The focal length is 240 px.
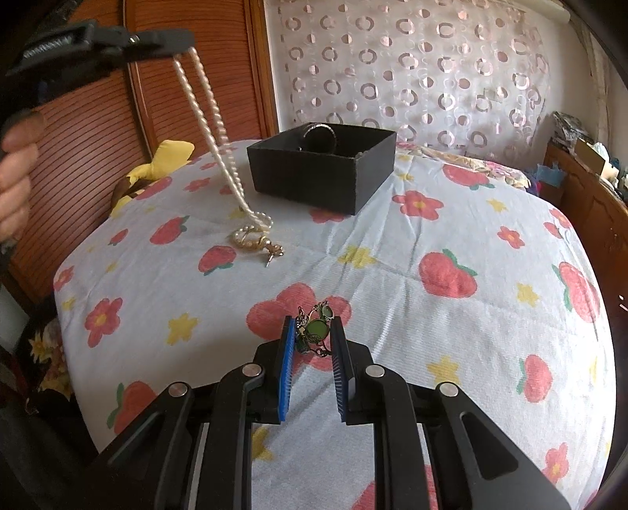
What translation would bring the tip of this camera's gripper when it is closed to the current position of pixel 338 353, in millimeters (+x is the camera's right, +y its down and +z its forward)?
(8, -3, -44)

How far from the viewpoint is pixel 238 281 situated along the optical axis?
17.4 centimetres

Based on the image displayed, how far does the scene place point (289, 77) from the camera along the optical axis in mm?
1715

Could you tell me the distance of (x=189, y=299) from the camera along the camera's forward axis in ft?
0.541

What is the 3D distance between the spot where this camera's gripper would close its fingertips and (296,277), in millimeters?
53

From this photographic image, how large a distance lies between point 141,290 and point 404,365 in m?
0.214

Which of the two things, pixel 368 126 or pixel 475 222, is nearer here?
pixel 475 222

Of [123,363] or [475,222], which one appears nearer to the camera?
[123,363]

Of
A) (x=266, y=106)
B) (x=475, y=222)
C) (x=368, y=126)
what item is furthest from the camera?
(x=368, y=126)

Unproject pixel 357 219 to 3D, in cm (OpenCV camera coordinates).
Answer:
(4.1, -4.1, 21.8)

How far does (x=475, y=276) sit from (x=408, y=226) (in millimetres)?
76

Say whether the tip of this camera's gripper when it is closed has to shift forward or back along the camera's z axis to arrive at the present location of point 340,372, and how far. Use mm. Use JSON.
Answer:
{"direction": "back", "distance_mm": 52}

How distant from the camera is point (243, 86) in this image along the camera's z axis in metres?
0.964

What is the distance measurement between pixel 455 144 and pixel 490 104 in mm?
508

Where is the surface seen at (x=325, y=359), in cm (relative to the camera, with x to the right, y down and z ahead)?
(0.7, 5.3, 12.7)

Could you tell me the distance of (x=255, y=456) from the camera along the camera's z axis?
0.089m

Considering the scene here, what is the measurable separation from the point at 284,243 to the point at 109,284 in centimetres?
19.2

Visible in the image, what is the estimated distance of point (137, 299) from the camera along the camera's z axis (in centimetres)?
16.7

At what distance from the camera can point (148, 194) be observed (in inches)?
13.19

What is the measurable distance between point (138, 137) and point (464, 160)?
1.479m

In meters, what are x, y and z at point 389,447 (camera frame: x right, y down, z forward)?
(0.018, 0.043, 0.042)

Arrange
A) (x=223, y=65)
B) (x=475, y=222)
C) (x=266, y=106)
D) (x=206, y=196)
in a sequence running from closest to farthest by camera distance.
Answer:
(x=475, y=222)
(x=206, y=196)
(x=223, y=65)
(x=266, y=106)

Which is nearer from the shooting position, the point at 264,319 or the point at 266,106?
the point at 264,319

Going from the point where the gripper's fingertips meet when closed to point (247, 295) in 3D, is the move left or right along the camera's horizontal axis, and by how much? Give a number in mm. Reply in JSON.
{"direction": "left", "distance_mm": 47}

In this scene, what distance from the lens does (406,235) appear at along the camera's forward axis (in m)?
0.197

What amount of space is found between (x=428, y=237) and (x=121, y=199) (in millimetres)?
722

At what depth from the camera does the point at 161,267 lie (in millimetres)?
194
